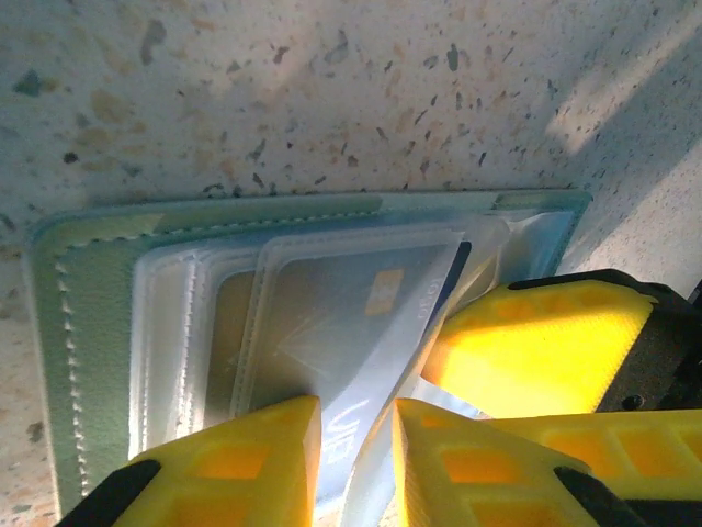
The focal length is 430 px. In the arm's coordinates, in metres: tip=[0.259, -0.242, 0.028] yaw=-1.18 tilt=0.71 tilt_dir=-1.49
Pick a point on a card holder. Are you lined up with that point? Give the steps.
Card holder: at (82, 328)
Going straight down, the gripper lands at: (321, 380)
Error right in the picture ≈ -0.037 m
Error up in the picture ≈ 0.038 m
Picture right, in the arm's axes = (cos(yaw), sin(yaw)) = (cos(-1.18), sin(-1.18)) = (0.381, -0.925)
Picture up, in the arm's axes = (-sin(yaw), cos(yaw)) = (0.925, 0.381)
Move = error right × picture right + error up × picture up = -0.037 × (0.381, -0.925) + 0.038 × (0.925, 0.381) = (0.021, 0.049) m
Goal = tip + move = (0.259, -0.242) + (0.021, 0.049) = (0.280, -0.193) m
Length of the move = √(0.021² + 0.049²) = 0.053 m
Lined up (within 0.02 m)? 0.053 ≥ 0.02, so no
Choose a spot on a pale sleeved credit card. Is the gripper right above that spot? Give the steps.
Pale sleeved credit card: at (339, 313)
Going straight down, the gripper lands at: (321, 380)
Error right in the picture ≈ 0.006 m
Error up in the picture ≈ 0.018 m
Picture right, in the arm's axes = (cos(yaw), sin(yaw)) = (cos(-1.18), sin(-1.18)) = (0.381, -0.925)
Picture up, in the arm's axes = (-sin(yaw), cos(yaw)) = (0.925, 0.381)
Move = error right × picture right + error up × picture up = 0.006 × (0.381, -0.925) + 0.018 × (0.925, 0.381) = (0.019, 0.001) m
Goal = tip + move = (0.259, -0.242) + (0.019, 0.001) = (0.278, -0.241) m
Length of the move = √(0.019² + 0.001²) = 0.019 m
Lined up (within 0.02 m)? 0.019 < 0.02, so yes
